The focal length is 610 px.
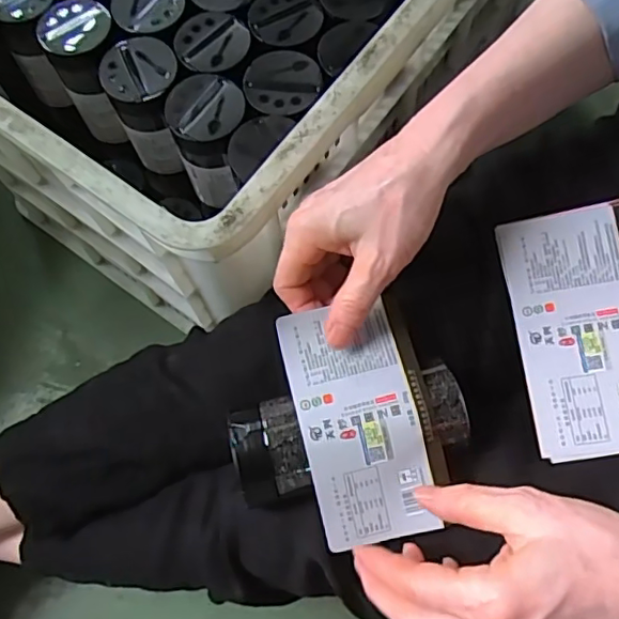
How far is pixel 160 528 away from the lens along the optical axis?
465mm

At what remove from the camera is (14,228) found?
0.749 metres

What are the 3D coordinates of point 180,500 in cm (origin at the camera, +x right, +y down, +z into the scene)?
(-9.8, 14.4, 46.5)

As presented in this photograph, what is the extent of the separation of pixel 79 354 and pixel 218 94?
0.371 meters

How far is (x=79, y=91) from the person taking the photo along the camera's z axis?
20.58 inches

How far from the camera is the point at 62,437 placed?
461 millimetres

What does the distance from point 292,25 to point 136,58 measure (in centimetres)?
13.0

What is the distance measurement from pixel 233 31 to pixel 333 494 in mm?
370

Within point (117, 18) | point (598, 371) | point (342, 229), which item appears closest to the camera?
point (342, 229)

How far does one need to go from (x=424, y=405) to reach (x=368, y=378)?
1.50 inches

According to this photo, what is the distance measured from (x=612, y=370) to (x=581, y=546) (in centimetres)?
14.2

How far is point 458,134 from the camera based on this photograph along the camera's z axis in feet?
1.106

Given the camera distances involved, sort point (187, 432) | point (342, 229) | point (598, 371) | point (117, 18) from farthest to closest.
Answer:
1. point (117, 18)
2. point (187, 432)
3. point (598, 371)
4. point (342, 229)

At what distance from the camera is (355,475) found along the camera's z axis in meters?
0.374

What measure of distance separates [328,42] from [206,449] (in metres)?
0.333

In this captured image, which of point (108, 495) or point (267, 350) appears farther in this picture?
point (108, 495)

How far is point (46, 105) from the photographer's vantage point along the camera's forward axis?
601 millimetres

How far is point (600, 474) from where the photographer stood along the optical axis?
0.385 metres

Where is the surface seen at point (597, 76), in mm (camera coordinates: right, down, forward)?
(173, -141, 367)

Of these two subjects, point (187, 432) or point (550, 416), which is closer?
point (550, 416)

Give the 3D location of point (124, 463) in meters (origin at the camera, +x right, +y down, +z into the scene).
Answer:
(-0.136, 0.113, 0.454)

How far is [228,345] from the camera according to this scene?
0.422 metres

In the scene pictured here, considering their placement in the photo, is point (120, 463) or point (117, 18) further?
point (117, 18)
